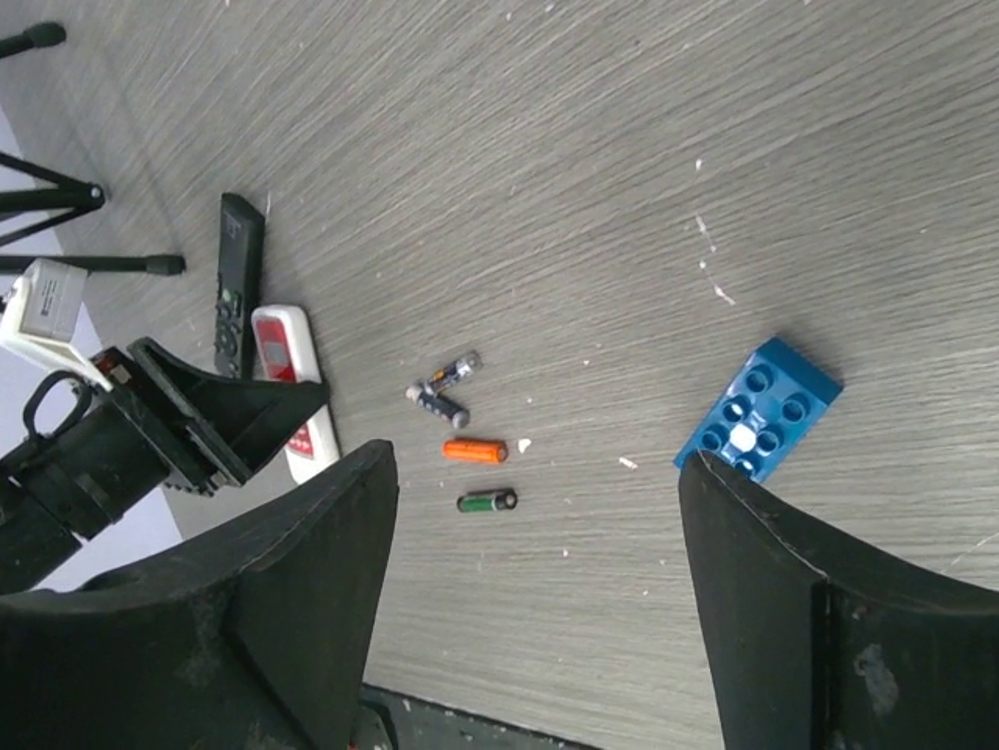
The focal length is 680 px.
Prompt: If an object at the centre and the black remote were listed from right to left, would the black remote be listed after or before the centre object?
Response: After

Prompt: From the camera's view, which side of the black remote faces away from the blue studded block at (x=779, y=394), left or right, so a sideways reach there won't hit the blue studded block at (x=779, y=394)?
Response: Left

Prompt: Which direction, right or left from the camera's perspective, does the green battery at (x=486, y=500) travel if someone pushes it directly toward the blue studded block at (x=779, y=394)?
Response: Right

